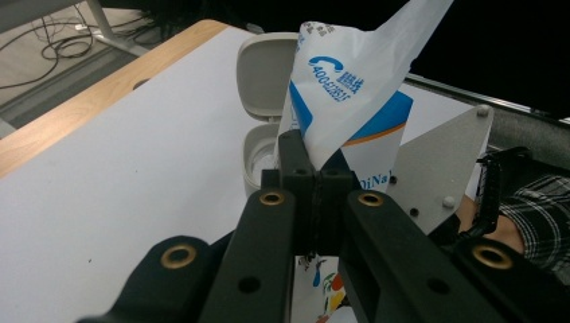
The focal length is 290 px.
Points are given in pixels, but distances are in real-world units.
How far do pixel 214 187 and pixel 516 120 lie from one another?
1696 mm

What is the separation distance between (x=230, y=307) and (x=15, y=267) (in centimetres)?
36.2

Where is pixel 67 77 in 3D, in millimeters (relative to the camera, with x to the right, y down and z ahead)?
(-1176, -456, 1565)

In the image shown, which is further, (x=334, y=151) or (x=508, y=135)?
(x=508, y=135)

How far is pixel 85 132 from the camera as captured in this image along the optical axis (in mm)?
405

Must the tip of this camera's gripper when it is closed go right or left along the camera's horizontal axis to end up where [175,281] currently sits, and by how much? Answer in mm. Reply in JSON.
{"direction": "left", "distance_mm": 30}

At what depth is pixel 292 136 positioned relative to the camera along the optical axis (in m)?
0.118

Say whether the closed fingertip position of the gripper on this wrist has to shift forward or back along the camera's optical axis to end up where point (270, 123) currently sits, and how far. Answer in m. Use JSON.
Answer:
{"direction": "forward", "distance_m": 0.162}

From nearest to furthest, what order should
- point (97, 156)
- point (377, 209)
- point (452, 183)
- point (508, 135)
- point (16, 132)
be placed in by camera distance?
point (377, 209) → point (452, 183) → point (97, 156) → point (16, 132) → point (508, 135)

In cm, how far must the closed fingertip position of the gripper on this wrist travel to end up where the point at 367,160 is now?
2.7

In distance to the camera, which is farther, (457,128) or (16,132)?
(16,132)

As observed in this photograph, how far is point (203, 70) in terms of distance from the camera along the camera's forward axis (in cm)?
50.3

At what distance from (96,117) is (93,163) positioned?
9.1cm

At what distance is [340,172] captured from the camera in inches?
3.49

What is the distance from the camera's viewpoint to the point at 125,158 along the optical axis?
0.378 m

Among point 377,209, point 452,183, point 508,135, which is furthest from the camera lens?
point 508,135

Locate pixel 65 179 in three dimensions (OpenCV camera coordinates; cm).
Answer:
(-27.0, 2.2, 35.5)

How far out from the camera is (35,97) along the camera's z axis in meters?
1.451

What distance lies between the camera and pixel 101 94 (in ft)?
1.606

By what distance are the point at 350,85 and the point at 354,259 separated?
0.067 metres

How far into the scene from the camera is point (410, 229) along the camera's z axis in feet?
0.215

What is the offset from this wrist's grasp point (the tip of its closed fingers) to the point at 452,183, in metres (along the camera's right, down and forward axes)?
(0.079, 0.010, 0.042)

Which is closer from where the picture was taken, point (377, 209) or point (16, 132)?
point (377, 209)

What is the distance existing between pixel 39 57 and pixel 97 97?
1.698m

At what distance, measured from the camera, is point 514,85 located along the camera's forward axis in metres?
1.338

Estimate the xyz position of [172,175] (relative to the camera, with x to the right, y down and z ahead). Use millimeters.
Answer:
(-140, 17, 362)

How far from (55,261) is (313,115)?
0.322m
